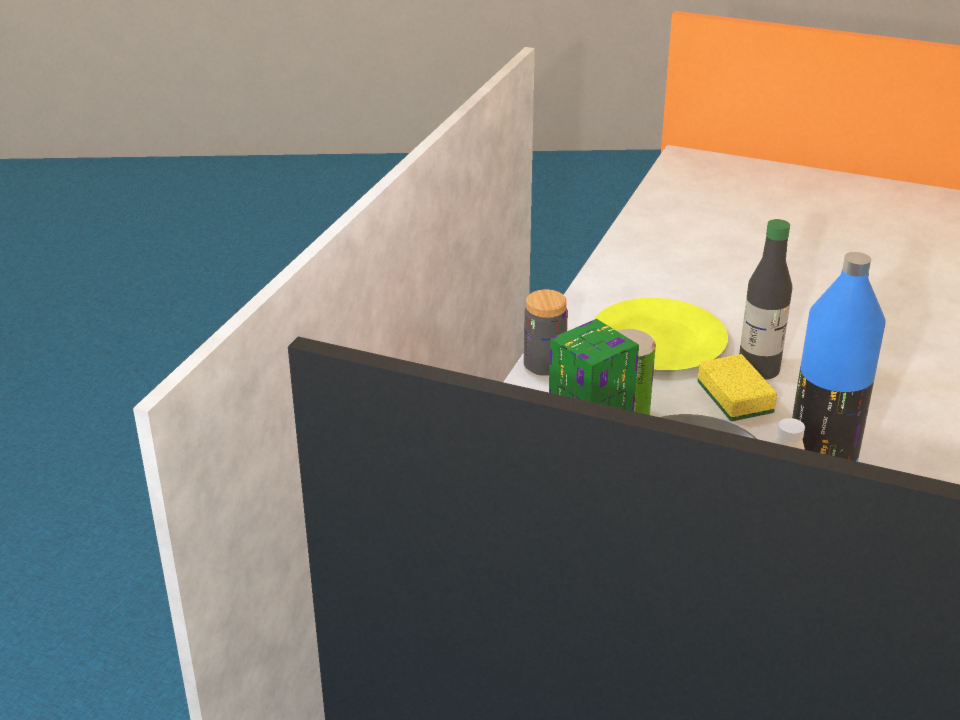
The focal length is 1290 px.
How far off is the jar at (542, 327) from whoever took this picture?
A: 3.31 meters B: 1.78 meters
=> B
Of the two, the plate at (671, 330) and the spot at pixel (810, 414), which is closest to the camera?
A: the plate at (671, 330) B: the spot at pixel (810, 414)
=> B
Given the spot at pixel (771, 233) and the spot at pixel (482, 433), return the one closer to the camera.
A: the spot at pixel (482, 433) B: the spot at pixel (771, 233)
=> A
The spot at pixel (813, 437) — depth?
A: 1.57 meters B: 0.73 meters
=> A
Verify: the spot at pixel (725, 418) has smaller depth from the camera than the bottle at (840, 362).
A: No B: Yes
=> A
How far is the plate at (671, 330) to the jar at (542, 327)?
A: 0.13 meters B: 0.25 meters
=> B
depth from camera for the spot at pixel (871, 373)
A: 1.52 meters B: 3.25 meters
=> A
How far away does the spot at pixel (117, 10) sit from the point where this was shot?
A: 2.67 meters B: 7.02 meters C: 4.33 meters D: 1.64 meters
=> C
